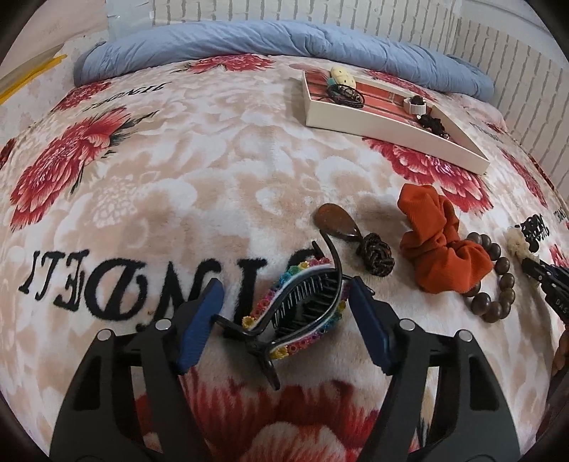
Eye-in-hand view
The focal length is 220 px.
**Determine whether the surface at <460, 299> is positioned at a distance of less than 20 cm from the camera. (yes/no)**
yes

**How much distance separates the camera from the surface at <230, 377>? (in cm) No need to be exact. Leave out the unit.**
9

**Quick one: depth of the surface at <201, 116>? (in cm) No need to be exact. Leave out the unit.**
24

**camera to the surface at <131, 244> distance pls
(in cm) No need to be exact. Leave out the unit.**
13

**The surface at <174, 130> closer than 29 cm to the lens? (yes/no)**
yes

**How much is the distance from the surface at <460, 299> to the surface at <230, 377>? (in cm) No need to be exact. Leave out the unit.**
17

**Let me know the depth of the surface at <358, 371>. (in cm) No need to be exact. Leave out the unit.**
10

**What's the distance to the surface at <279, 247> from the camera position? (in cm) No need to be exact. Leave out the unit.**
14

